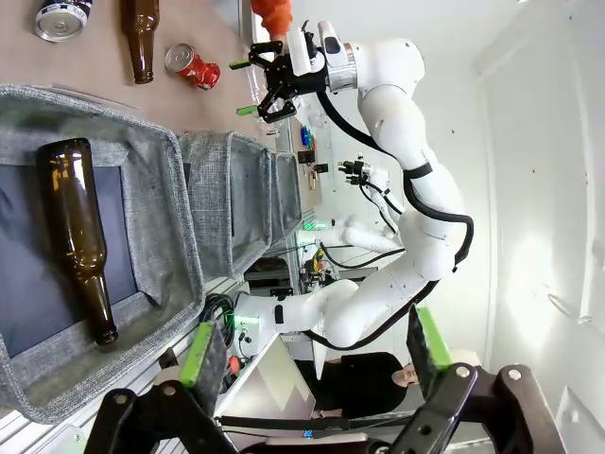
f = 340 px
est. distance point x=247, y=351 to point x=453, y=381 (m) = 1.03
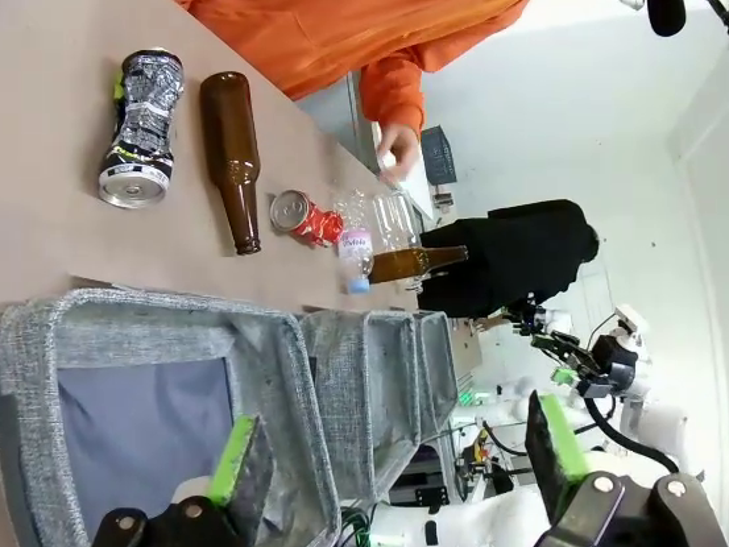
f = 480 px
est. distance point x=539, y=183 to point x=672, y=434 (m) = 3.51
